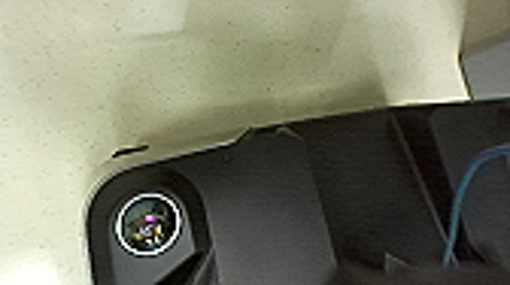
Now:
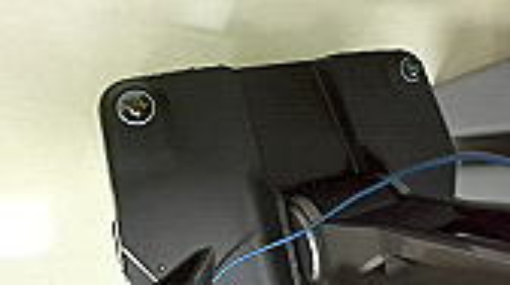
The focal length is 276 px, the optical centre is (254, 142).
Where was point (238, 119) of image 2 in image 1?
[310, 225]
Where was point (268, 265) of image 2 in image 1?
out of view
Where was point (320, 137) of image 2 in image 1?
[414, 233]
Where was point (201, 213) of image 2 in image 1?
out of view
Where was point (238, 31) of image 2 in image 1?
[270, 51]
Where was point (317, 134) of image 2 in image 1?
[410, 229]
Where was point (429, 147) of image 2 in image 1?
out of view
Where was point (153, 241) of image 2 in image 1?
out of view
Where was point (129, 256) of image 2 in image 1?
out of view
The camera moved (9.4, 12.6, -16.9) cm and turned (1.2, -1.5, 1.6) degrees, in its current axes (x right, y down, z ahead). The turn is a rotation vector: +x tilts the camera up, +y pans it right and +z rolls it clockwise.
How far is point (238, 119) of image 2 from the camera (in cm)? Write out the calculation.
Match in image 1: (310, 225)
Lens distortion: small
With the camera's turn undone = (310, 225) rotated by (-1.2, 1.5, -1.6) degrees = (320, 230)
Parallax in y = 230 - 119 = 111 px
Pixels from centre = 230 - 142 = 88 px
Depth = (focal length * move down - pixels from centre * move ahead) / parallax = (276 * 12.6 - 88 * (-16.9)) / 111 = (3477.6 - (-1487.2)) / 111 = 4964.8 / 111 = 44.7 cm
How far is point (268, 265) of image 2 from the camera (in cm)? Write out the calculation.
Match in image 1: out of view, so can't triangulate
Estimated depth ~ 39.0 cm
